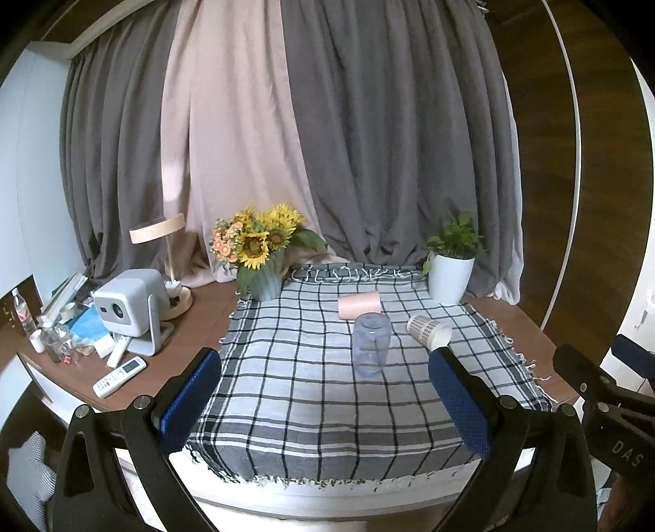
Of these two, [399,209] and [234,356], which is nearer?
[234,356]

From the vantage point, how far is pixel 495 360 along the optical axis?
18.08 inches

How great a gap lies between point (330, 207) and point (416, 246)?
320mm

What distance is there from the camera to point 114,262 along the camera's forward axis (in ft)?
2.671

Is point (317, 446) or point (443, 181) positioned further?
point (443, 181)

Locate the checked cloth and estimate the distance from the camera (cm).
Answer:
(286, 393), 43.2 cm

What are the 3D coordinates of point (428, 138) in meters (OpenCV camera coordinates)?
(0.324, -0.434, 0.651)

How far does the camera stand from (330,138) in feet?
2.117

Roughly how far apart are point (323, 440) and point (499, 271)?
71.0 cm

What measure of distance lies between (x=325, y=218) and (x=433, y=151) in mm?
422

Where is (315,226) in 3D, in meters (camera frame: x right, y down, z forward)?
(-0.029, -0.172, 0.843)

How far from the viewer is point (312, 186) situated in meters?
0.783

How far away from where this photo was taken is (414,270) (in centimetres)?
84.4

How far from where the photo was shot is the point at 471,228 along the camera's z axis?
0.676m

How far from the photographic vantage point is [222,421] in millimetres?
362

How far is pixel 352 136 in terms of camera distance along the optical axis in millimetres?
650

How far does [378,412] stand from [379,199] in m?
0.602

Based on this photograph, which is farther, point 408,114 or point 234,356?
point 408,114
